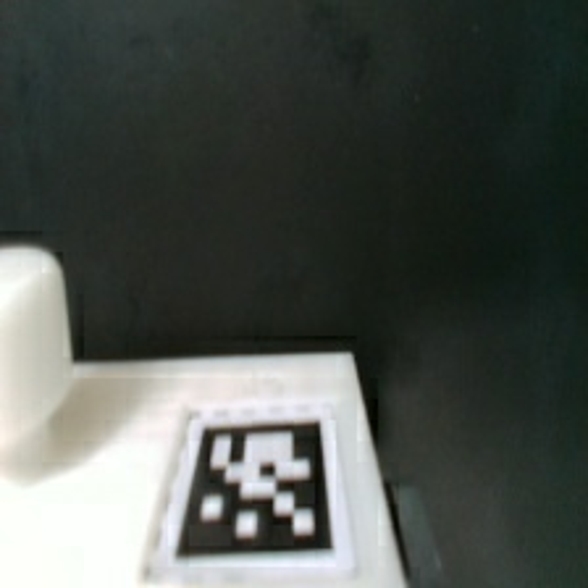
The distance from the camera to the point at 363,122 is 86 mm.
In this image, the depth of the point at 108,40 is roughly 83 mm.
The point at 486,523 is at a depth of 99 mm.
